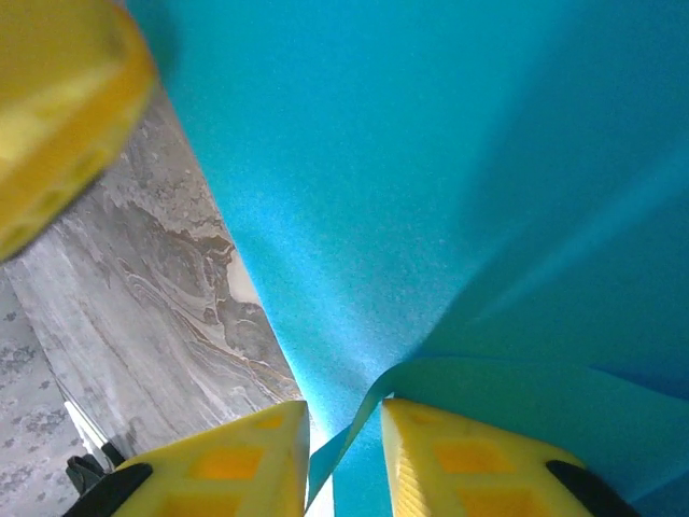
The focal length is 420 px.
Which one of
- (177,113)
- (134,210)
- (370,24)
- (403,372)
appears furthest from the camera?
(134,210)

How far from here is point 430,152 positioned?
0.06m

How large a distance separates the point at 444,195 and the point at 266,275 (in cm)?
5.6

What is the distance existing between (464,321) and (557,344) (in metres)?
0.01

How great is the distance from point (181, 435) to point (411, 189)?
0.22m

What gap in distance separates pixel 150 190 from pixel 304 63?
84 millimetres

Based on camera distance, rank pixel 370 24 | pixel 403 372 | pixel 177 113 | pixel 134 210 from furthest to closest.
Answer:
pixel 134 210
pixel 177 113
pixel 403 372
pixel 370 24

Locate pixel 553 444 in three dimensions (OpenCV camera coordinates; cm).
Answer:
(3.3, 3.0, 6.7)

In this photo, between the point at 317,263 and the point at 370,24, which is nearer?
the point at 370,24

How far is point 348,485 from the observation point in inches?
4.41

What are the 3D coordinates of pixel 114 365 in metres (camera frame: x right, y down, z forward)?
(-0.155, 0.071, 0.279)

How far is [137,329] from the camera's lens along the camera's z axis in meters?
0.21

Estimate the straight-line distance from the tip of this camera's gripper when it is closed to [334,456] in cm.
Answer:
1.8

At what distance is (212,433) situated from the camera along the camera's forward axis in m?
0.07

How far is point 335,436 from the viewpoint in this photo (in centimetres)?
10.5

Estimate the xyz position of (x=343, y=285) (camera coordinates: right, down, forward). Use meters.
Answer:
(0.000, 0.005, 0.086)

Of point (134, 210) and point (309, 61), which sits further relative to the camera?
point (134, 210)

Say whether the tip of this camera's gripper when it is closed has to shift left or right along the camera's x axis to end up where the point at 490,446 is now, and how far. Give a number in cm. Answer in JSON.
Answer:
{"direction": "right", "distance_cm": 2.3}

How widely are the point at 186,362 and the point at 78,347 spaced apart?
9.48 inches

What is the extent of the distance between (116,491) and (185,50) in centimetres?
8.6

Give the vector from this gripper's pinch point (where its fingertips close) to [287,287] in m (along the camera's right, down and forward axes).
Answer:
(-0.015, -0.029, 0.007)

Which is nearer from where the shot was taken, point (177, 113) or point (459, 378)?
point (459, 378)

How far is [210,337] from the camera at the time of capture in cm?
14.7

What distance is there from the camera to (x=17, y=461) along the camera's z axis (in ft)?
1.94

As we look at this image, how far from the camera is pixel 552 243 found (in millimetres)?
56

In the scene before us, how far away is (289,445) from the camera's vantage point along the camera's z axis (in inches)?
2.76

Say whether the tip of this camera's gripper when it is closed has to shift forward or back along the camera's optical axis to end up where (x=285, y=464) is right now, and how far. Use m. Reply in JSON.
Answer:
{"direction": "back", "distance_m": 0.028}
